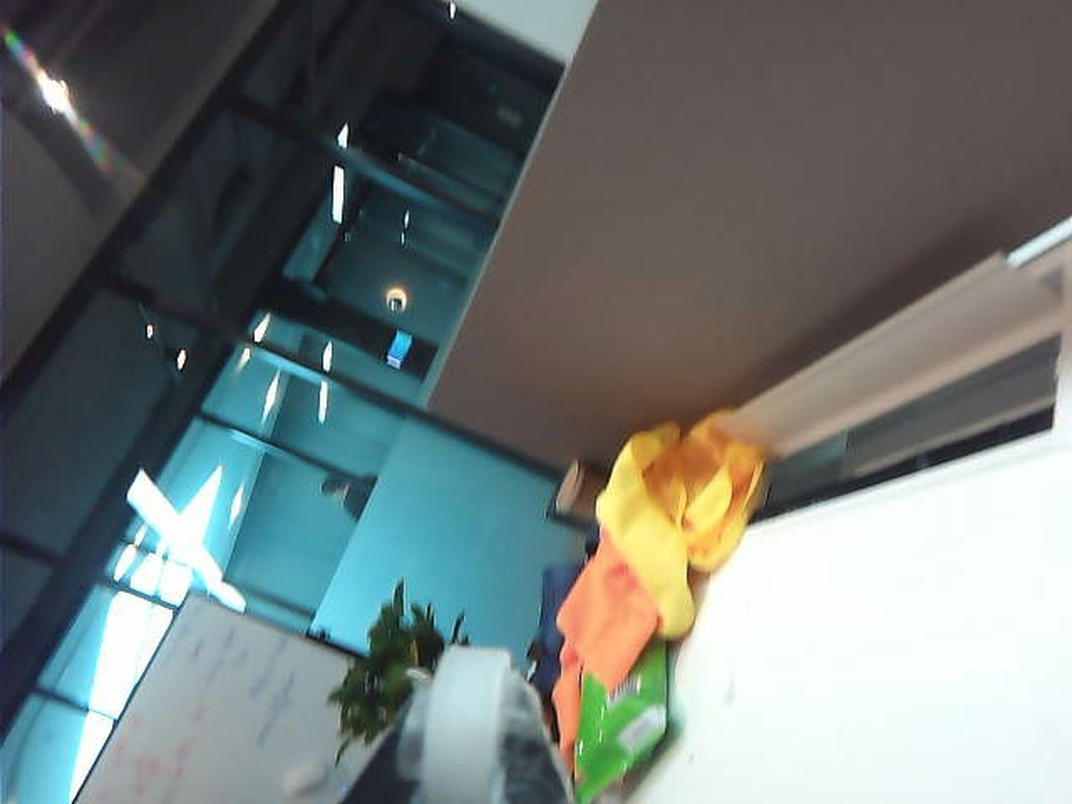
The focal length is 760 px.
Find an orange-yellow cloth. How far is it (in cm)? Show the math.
Pixel: (675, 503)
Edges: (610, 478), (733, 549)
Size in the image = √((733 - 610)² + (549 - 478)²) = 142 px
Real size ≈ 14.1 cm
Depth = focal length × real size / size in the image = 760 × 14.1 / 142 = 75.5 cm
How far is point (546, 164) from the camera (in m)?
0.571
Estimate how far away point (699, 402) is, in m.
0.828
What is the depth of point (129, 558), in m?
4.044
